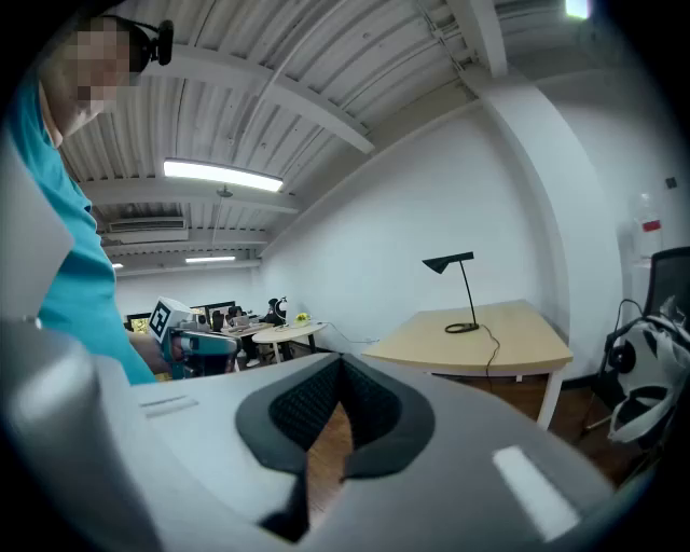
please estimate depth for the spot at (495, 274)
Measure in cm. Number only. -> 116.0
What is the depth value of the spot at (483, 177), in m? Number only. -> 1.158
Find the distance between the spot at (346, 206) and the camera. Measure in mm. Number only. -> 2404
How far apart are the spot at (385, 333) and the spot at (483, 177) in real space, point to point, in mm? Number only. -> 2058
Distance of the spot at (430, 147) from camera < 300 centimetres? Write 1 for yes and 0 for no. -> 1
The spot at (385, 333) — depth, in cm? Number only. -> 196.6
